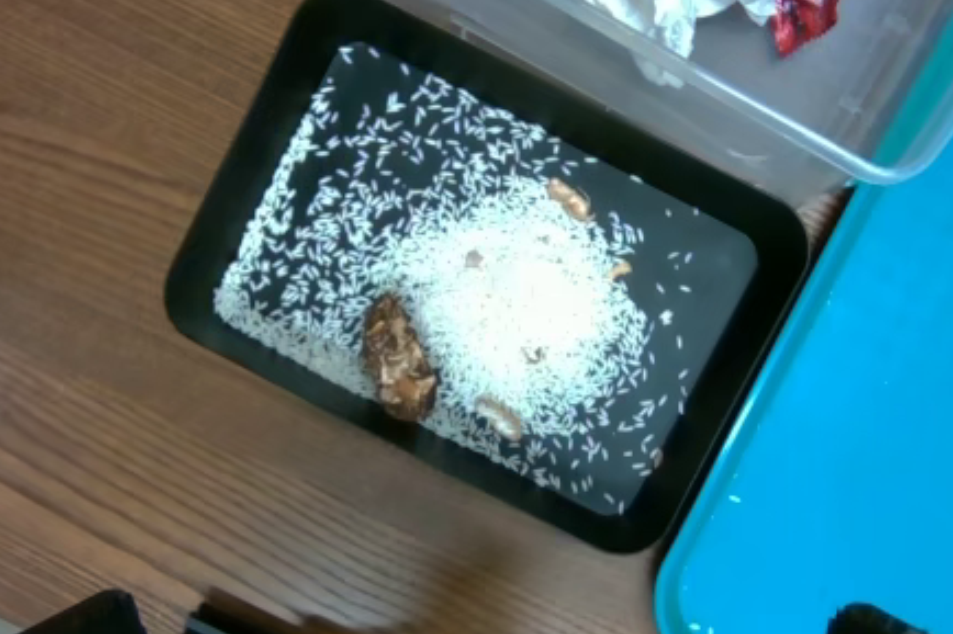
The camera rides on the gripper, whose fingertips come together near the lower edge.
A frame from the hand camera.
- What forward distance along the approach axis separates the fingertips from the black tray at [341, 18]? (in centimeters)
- 32.6 centimeters
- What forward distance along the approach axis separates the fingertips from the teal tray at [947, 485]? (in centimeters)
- 23.8 centimeters
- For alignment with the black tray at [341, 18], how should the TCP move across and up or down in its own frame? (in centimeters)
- left: 7.3 centimeters, up: 7.8 centimeters
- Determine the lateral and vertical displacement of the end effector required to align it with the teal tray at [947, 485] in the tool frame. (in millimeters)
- right: 241 millimeters, down: 141 millimeters
